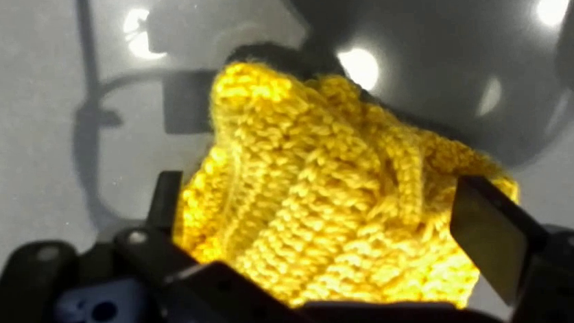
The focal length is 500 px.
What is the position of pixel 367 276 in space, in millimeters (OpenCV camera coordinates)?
(29, 42, 189)

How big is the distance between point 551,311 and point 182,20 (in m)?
0.17

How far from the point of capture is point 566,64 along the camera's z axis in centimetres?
24.8

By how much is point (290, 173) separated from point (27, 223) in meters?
0.15

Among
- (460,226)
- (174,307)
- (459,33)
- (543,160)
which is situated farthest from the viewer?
(543,160)

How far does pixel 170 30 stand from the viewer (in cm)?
21.4

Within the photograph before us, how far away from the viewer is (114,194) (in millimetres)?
246

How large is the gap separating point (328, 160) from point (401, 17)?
88mm

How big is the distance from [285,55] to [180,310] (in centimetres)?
15.5

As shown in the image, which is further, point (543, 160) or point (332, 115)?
point (543, 160)

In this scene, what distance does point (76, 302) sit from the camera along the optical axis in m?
0.10

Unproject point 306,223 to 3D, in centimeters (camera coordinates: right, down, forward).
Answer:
(0.7, 2.2, 18.1)

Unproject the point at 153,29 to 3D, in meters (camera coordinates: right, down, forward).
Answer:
(-0.058, -0.058, 0.213)

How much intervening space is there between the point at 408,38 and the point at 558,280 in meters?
0.15

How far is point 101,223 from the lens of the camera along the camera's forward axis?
0.828ft

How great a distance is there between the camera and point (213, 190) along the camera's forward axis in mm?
209

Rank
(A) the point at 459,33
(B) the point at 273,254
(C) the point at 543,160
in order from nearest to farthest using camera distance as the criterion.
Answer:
(B) the point at 273,254 < (A) the point at 459,33 < (C) the point at 543,160

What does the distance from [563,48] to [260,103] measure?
0.15 meters

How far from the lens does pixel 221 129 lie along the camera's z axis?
0.646 feet

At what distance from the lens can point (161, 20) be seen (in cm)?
21.2

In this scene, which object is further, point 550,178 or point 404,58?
point 550,178

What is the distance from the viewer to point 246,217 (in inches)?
7.53

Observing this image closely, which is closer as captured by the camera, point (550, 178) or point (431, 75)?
point (431, 75)
